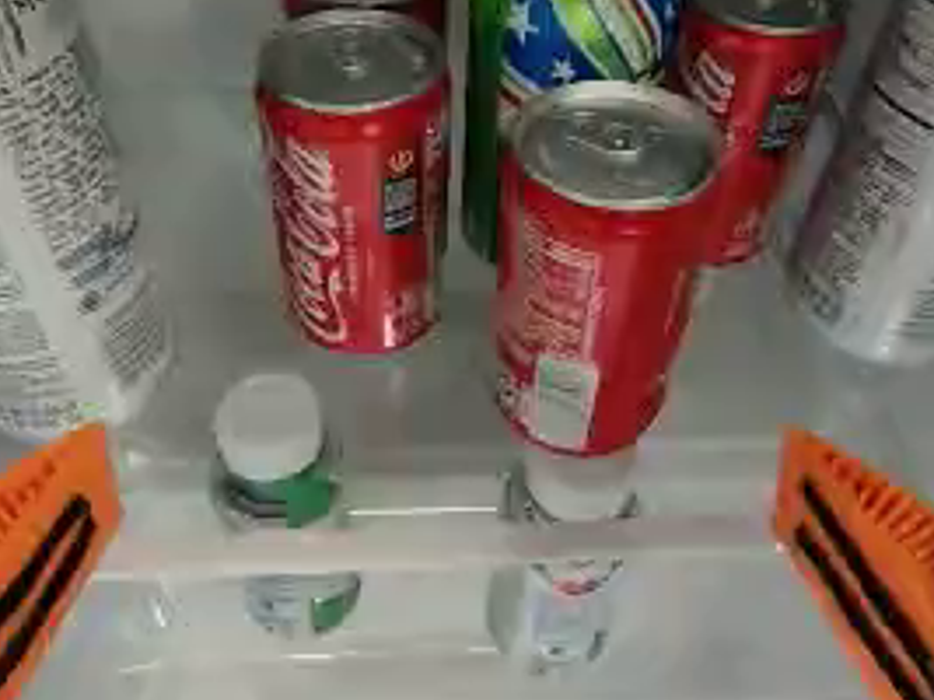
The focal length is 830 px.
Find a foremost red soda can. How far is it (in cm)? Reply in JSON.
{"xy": [596, 281], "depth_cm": 21.0}
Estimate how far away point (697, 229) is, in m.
0.207
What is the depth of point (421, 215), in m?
0.257
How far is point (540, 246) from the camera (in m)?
0.212
